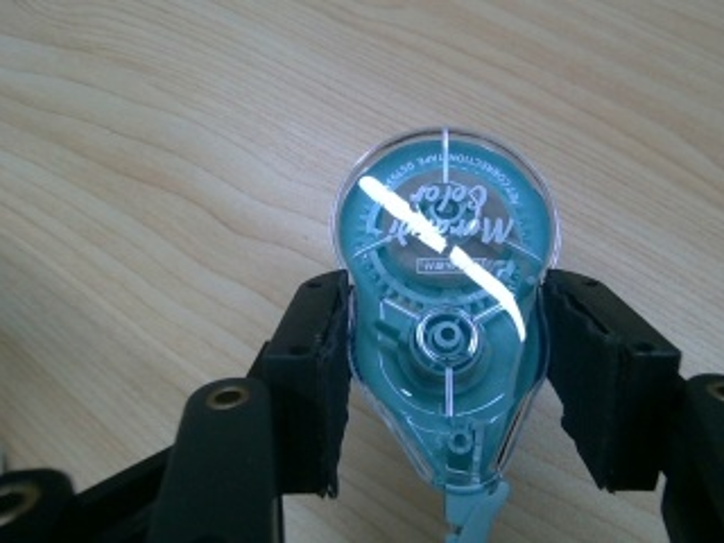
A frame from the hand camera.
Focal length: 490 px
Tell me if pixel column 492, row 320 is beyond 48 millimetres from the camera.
Yes.
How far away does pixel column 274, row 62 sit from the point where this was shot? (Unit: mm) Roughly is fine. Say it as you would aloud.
Two hundred six millimetres.
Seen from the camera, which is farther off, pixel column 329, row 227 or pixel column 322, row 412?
Pixel column 329, row 227.
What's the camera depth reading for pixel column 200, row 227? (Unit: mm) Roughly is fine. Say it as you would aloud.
One hundred seventy-five millimetres.
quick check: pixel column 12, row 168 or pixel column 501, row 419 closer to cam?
Pixel column 501, row 419.
